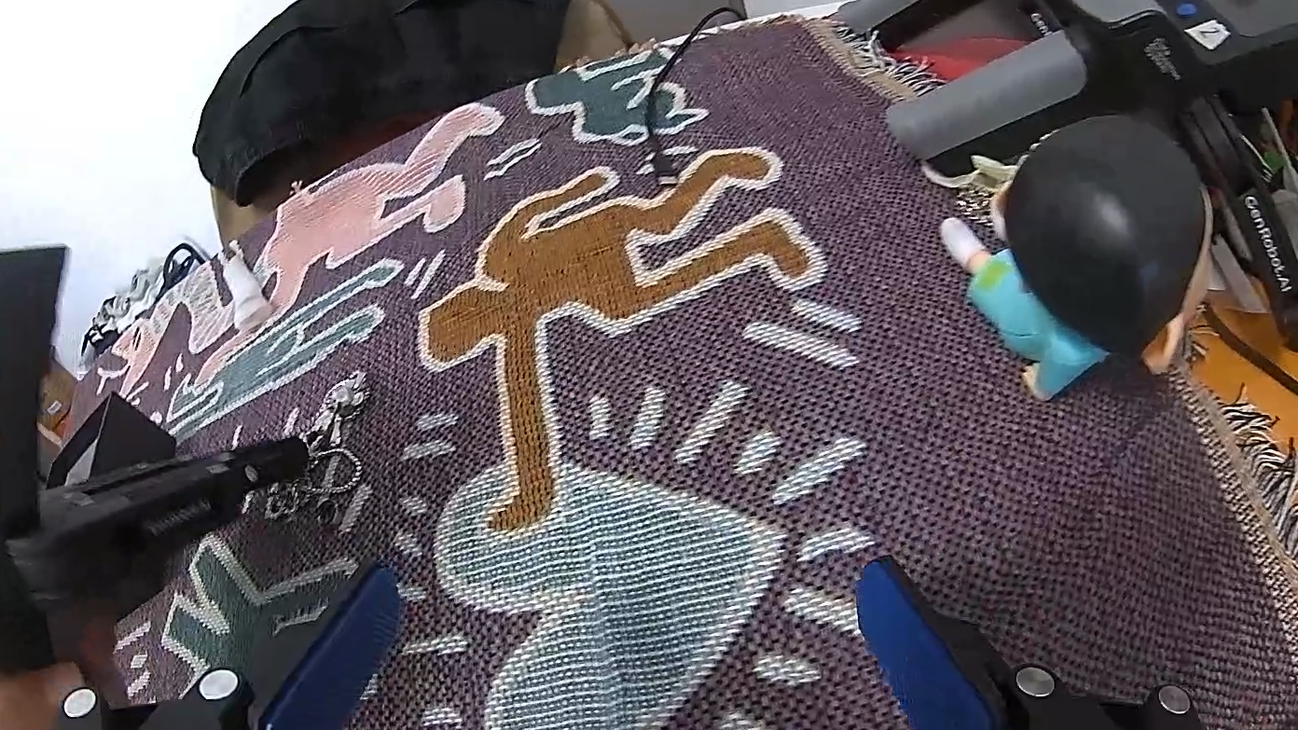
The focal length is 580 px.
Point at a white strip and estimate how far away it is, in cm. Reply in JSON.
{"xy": [729, 396], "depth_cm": 19.0}
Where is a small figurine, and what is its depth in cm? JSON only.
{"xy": [1102, 219], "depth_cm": 9.6}
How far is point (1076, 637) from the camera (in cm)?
10.9
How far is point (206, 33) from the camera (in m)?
1.030
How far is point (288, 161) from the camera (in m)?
0.497
